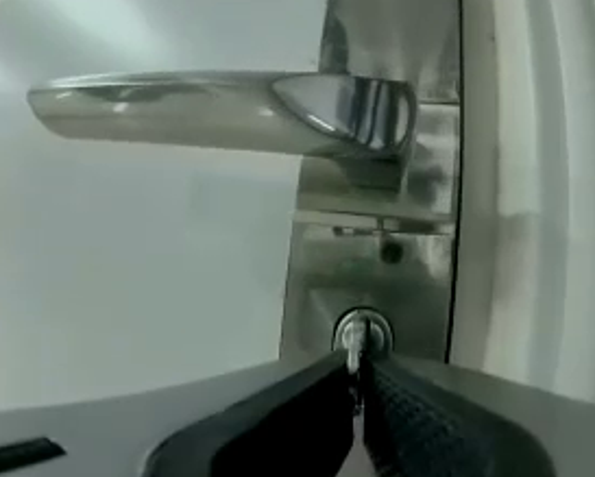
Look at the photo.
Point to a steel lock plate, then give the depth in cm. (x=395, y=22), 12.6 centimeters
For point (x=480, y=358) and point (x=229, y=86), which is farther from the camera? point (x=480, y=358)
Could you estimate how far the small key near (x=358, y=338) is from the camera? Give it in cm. 12.3 centimeters
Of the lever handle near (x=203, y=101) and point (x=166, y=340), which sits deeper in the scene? point (x=166, y=340)
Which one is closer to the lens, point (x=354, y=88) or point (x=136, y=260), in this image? point (x=354, y=88)
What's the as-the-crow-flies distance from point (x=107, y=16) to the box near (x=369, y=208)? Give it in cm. This photo doesn't show any box.
